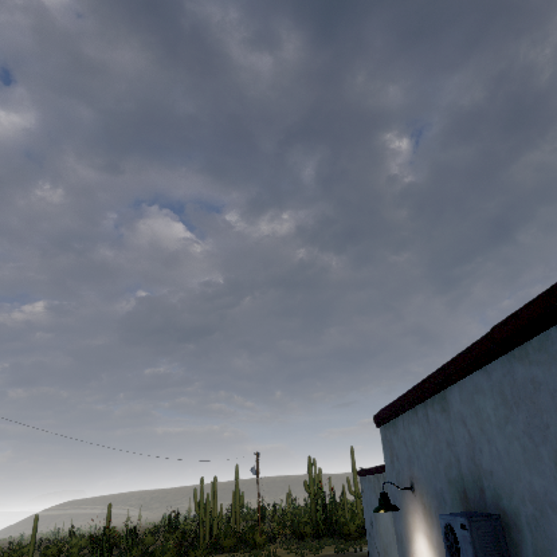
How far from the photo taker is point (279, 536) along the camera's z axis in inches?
1968

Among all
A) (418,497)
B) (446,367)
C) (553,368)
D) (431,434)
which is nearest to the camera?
(553,368)

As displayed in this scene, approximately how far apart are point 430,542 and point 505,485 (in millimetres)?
2833

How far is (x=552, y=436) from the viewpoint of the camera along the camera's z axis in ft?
11.1

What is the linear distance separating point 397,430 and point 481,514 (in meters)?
3.34

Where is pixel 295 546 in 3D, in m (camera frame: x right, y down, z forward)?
(1.76, 23.84, 36.96)

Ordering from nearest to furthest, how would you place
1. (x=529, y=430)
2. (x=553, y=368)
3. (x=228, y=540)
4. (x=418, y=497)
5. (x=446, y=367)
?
(x=553, y=368), (x=529, y=430), (x=446, y=367), (x=418, y=497), (x=228, y=540)

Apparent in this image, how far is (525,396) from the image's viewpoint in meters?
3.76

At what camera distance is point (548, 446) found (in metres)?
3.45

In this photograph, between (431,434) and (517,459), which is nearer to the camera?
(517,459)

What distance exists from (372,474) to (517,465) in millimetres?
13290

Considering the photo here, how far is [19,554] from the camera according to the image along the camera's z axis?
7080cm

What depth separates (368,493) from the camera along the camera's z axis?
16809 millimetres

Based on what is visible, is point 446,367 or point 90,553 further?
point 90,553

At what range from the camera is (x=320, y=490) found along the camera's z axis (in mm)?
43355

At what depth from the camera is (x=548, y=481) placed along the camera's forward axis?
345 cm

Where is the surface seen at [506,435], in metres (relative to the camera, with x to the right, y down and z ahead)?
(2.32, 1.60, 4.08)

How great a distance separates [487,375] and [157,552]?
30.1 metres

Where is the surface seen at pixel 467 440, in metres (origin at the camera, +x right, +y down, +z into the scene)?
(2.31, 1.98, 4.91)

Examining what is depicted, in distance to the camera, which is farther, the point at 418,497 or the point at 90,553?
the point at 90,553

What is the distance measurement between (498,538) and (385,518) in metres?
11.9

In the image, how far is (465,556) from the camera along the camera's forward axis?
417 cm

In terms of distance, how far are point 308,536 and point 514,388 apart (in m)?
42.4
